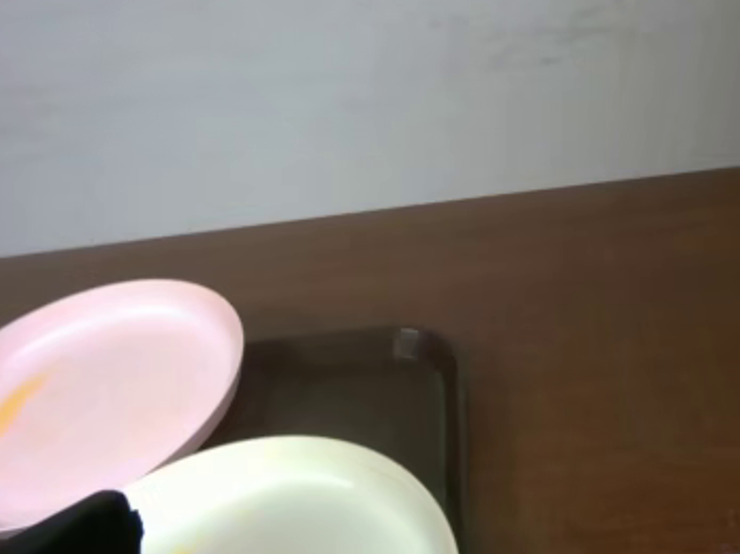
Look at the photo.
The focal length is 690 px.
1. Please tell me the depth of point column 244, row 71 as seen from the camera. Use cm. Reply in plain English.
It's 57.4 centimetres away.
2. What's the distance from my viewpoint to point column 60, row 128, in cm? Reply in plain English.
About 61.1 centimetres.
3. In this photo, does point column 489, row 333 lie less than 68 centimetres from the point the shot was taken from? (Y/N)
Y.
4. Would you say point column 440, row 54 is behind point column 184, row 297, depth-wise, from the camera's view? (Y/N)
Y.
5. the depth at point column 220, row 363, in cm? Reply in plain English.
I'd estimate 42.6 centimetres.
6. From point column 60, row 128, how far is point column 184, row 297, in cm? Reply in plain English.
It comes to 24.0 centimetres.
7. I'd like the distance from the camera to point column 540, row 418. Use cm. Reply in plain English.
Estimated at 35.3 centimetres.
